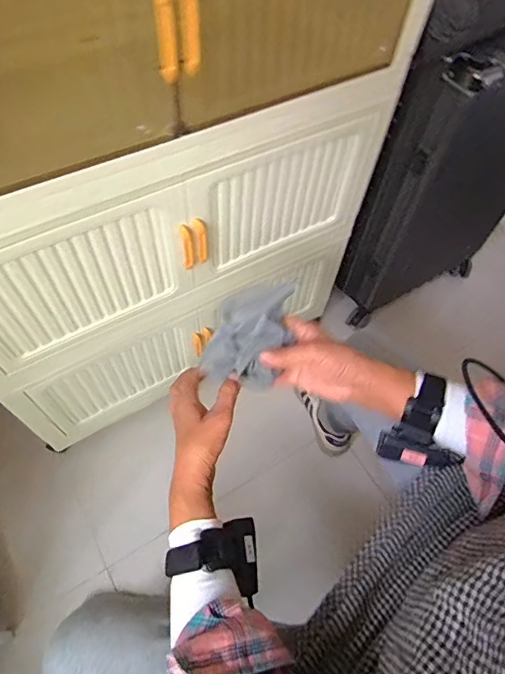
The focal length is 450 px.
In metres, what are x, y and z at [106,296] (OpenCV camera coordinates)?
(-0.229, -0.063, 0.696)

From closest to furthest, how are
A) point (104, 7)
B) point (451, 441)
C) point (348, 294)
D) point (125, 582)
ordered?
point (451, 441) → point (104, 7) → point (125, 582) → point (348, 294)

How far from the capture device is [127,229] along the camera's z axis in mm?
615

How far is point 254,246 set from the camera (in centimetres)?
80.8

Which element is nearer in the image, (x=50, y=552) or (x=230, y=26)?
(x=230, y=26)

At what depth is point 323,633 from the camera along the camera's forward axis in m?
0.437

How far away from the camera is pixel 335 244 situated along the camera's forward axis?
0.953 m

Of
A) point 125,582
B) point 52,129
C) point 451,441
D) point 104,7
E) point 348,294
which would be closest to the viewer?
point 451,441

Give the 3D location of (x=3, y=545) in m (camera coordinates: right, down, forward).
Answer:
(-0.521, 0.437, 0.934)

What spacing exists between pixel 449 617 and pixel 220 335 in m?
0.322

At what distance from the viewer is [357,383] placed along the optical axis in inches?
18.53

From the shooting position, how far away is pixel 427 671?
277 millimetres

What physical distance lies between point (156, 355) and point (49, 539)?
461 millimetres

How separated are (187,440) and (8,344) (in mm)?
372

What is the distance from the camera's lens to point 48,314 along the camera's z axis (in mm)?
654

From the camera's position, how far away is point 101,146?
82.7 centimetres

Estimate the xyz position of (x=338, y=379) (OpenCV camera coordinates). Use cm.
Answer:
(9.1, 4.5, 47.3)

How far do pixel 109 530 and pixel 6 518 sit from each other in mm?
213

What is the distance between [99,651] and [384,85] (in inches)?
30.94

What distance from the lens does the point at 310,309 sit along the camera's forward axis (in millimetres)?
1107

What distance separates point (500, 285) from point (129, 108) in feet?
3.648

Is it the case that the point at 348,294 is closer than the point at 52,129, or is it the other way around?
the point at 52,129

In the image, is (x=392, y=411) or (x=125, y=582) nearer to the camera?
(x=392, y=411)
